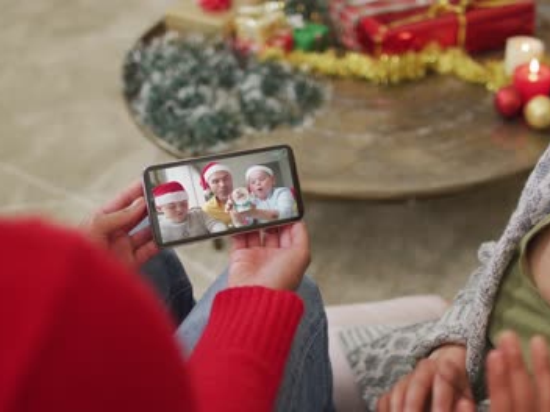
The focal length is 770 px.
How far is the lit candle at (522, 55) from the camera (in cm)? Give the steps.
Edges: (504, 55), (543, 55)
Physical span ~ 9.2 cm
Apparent span = 543 - 504 = 39 px
Depth = focal length * physical span / apparent span = 770 * 9.2 / 39 = 181.6 cm
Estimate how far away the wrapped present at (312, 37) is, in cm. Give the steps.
Edges: (293, 32), (328, 32)
Physical span ~ 8.8 cm
Apparent span = 328 - 293 = 35 px
Depth = focal length * physical span / apparent span = 770 * 8.8 / 35 = 193.6 cm
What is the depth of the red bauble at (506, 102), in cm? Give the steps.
Edges: (509, 85), (509, 118)
Physical span ~ 7.3 cm
Apparent span = 118 - 85 = 33 px
Depth = focal length * physical span / apparent span = 770 * 7.3 / 33 = 170.3 cm
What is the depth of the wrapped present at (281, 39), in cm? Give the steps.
Edges: (266, 42), (294, 42)
Physical span ~ 6.9 cm
Apparent span = 294 - 266 = 28 px
Depth = focal length * physical span / apparent span = 770 * 6.9 / 28 = 189.8 cm
